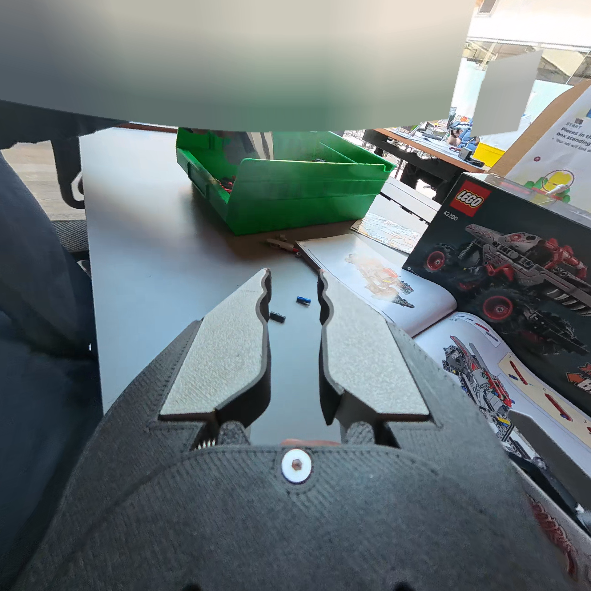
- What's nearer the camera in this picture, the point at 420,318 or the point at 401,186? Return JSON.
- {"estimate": "point at 420,318"}
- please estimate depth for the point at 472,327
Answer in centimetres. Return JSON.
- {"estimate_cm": 28.3}
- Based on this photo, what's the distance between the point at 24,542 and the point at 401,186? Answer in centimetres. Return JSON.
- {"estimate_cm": 85.7}
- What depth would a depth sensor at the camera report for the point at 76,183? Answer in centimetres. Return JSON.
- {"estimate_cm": 78.6}
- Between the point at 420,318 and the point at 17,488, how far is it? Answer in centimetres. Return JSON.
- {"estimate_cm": 32.5}
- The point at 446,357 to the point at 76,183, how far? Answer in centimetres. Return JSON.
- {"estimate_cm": 108.5}
